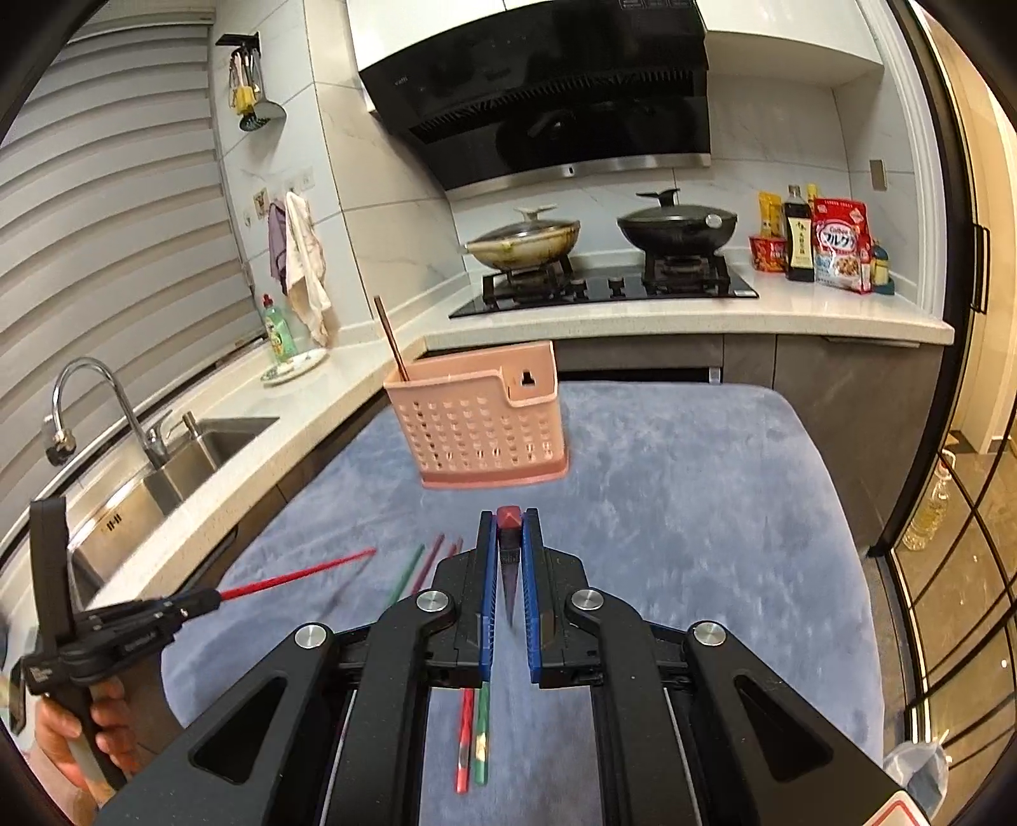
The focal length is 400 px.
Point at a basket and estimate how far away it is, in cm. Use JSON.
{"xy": [482, 414], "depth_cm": 41.4}
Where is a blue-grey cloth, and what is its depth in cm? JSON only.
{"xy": [697, 503], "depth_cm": 36.9}
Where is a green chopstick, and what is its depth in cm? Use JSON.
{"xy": [418, 555], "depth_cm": 38.8}
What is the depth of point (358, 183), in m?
0.833
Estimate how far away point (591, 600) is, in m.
0.075
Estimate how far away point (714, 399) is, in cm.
52.5
